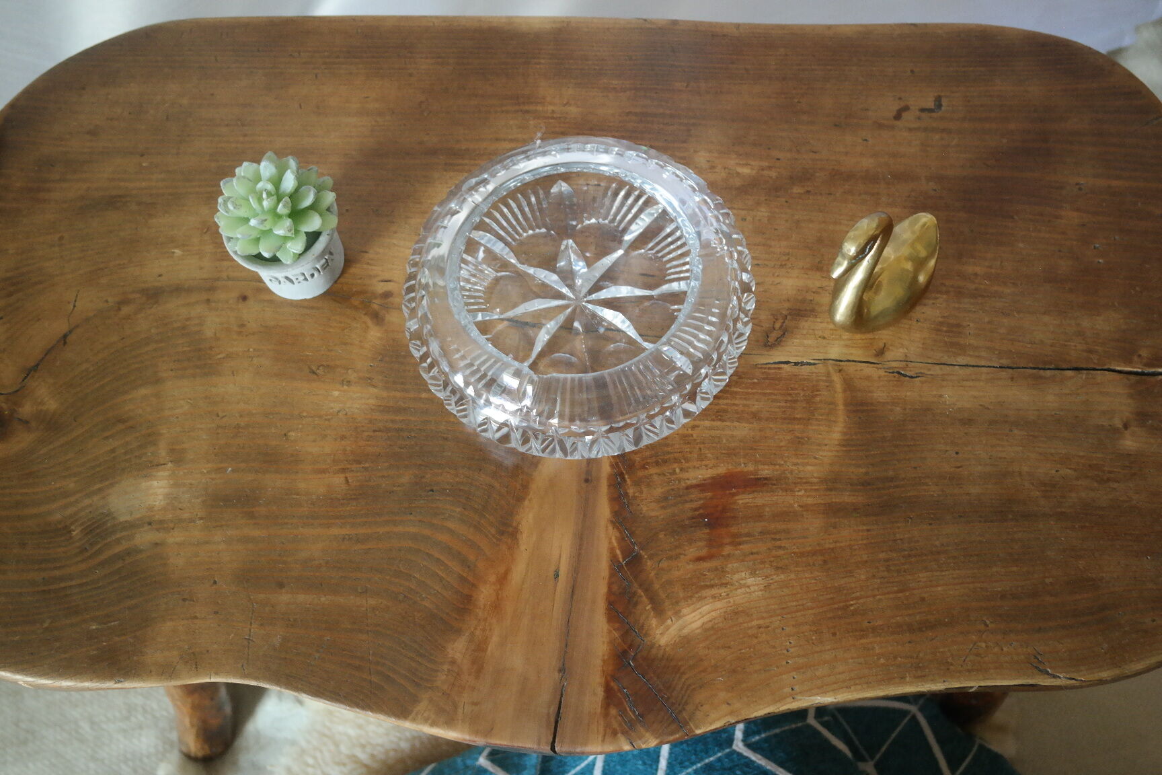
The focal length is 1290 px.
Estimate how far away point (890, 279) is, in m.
0.722
